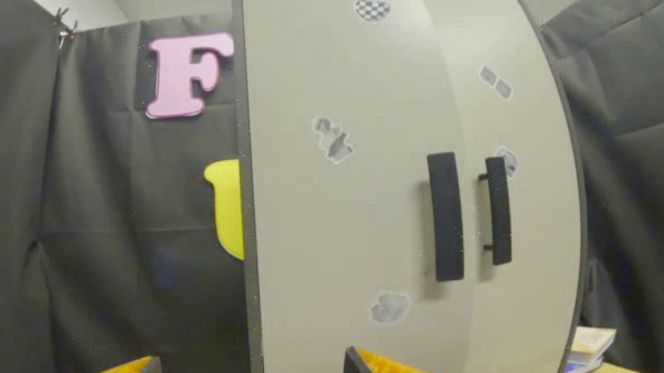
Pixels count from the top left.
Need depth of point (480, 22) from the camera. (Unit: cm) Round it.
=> 52 cm
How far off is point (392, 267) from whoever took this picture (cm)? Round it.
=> 42 cm
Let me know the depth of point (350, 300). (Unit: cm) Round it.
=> 41 cm
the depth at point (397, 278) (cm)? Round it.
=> 41 cm
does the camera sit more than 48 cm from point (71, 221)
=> Yep
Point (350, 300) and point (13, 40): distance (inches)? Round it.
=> 48 in
